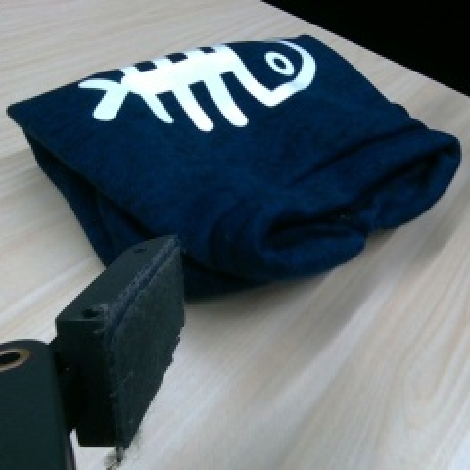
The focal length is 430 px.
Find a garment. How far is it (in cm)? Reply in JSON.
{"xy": [234, 145], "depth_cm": 22.1}
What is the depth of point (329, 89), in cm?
26.4
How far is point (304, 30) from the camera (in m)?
0.431
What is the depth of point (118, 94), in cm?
20.7
